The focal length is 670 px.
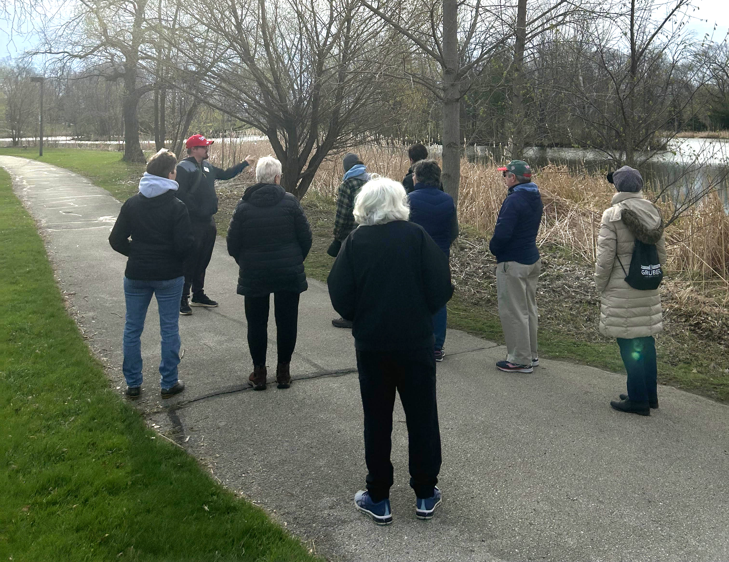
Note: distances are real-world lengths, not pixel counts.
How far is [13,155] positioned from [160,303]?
45.7 meters

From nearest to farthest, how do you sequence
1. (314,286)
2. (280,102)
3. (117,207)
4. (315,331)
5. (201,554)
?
1. (201,554)
2. (315,331)
3. (314,286)
4. (280,102)
5. (117,207)

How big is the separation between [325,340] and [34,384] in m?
2.64

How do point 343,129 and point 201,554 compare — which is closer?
point 201,554

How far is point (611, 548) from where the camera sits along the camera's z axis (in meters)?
3.22

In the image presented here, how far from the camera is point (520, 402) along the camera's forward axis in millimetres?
5098

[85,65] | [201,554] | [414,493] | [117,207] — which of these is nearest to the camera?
[201,554]

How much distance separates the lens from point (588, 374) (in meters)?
5.79

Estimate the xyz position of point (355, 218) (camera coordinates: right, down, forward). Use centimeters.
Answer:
(-5, -32, 334)

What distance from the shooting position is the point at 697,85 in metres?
7.97

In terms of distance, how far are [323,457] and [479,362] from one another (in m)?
2.31

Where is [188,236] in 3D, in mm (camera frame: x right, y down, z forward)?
(-1284, -324, 4871)

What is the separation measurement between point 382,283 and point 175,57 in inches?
328

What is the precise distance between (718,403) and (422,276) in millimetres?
3205

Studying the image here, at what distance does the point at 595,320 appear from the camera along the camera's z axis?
7.32 m

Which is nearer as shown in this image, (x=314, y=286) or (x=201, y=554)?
(x=201, y=554)

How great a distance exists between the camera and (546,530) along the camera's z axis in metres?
3.37

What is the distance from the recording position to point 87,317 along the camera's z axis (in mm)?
7191

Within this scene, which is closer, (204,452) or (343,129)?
(204,452)

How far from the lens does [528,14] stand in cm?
916

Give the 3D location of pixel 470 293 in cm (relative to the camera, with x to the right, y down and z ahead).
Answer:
(135, 16, 847)

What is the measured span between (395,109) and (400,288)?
844 centimetres

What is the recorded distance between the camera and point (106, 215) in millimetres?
14227
